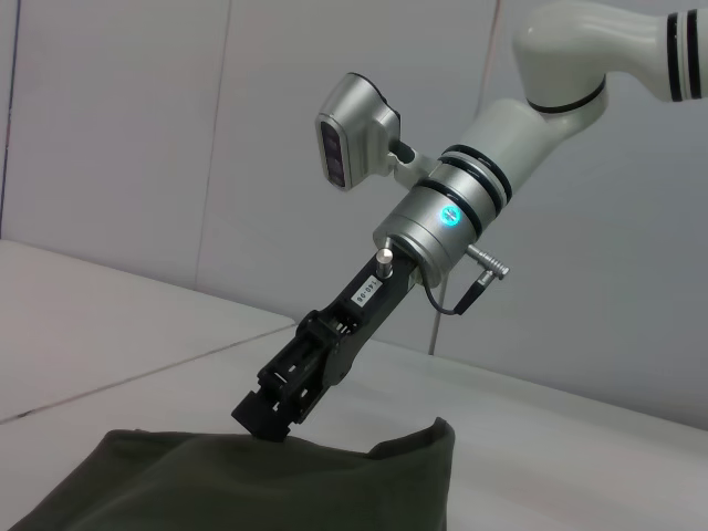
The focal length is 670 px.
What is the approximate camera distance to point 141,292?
943 millimetres

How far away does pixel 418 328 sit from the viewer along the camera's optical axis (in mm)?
898

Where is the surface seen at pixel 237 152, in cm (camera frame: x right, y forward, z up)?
(-15.5, 96.0, 16.8)

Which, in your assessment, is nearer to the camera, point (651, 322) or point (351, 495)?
point (351, 495)

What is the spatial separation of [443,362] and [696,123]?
0.400 meters

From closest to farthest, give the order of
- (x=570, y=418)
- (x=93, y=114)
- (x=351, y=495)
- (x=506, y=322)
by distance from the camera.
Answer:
(x=351, y=495)
(x=570, y=418)
(x=506, y=322)
(x=93, y=114)

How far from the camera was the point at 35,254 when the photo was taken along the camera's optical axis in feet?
3.454

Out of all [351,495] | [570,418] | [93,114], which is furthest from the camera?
[93,114]

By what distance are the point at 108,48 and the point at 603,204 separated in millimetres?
733

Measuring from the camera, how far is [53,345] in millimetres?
676

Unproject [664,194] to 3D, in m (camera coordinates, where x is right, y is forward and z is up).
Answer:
(0.358, 0.767, 0.086)

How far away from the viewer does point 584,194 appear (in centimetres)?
79.8

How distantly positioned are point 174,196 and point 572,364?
605mm

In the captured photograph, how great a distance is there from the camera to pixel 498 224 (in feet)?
2.757

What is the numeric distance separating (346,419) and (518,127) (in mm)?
298

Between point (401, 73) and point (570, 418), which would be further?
point (401, 73)

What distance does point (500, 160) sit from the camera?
481 millimetres

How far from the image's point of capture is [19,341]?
26.36 inches

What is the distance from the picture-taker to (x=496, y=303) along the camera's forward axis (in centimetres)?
85.4

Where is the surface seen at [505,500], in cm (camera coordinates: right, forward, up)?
(11.9, 50.8, -17.3)

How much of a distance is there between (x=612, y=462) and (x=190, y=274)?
2.107 ft

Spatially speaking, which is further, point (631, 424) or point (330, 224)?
point (330, 224)

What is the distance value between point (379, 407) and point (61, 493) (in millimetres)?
330
